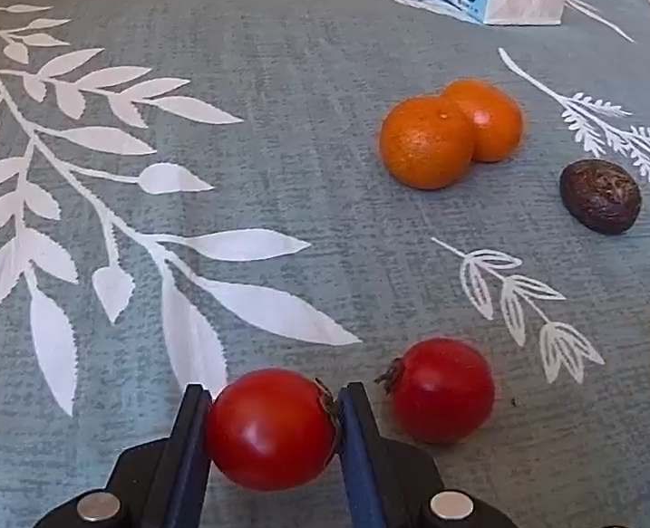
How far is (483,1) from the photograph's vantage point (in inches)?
13.93

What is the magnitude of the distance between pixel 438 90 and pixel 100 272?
0.20 meters

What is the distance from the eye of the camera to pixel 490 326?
184mm

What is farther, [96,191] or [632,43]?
[632,43]

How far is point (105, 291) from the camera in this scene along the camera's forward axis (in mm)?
169

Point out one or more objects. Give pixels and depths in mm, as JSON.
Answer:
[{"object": "red tomato", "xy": [270, 429], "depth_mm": 105}]

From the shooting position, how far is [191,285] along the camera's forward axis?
176 millimetres

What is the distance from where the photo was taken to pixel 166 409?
5.66 inches

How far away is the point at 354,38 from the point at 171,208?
17.7cm

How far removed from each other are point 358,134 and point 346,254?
0.08 metres

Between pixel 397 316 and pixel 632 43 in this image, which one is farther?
pixel 632 43

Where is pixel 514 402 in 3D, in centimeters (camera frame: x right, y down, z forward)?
(6.0, 4.3, 16.5)

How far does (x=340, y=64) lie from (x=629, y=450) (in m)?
0.23

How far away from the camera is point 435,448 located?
0.15 metres

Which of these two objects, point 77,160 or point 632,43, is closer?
point 77,160

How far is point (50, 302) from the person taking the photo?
0.530 feet

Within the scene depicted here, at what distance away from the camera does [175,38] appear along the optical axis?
0.28 meters

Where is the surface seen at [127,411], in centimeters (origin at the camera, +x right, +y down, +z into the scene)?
(-5.3, 4.0, 14.1)
